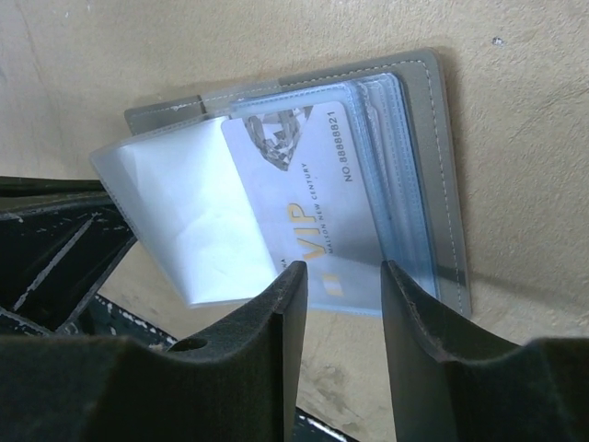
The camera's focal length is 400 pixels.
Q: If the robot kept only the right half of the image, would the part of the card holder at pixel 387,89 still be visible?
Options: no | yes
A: yes
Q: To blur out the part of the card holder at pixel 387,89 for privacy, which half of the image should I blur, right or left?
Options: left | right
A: right
